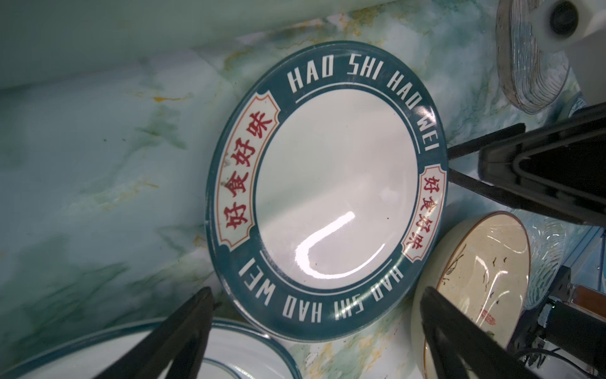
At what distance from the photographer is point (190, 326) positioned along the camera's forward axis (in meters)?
0.08

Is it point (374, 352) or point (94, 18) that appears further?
point (374, 352)

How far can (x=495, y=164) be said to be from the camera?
13.2 cm

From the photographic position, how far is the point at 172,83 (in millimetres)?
103

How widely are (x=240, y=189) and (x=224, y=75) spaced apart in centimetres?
5.7

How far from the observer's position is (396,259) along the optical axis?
0.17 m

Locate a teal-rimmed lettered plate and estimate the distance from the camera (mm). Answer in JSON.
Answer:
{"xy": [330, 183], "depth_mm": 143}

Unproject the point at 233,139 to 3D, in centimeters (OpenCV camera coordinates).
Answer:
(-4.0, -1.7, 10.3)

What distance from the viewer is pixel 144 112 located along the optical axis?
100 millimetres

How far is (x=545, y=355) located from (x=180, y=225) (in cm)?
62.6

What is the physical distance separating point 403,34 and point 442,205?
131 mm

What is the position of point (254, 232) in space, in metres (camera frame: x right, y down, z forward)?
(-0.035, 0.031, 0.121)

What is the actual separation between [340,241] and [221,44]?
134 millimetres

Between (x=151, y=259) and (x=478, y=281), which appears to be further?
(x=478, y=281)

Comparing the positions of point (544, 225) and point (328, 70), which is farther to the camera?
point (544, 225)

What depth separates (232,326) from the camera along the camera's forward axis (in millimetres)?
112

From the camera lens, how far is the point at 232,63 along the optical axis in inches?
4.44

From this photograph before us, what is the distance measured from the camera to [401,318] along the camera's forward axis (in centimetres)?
20.4
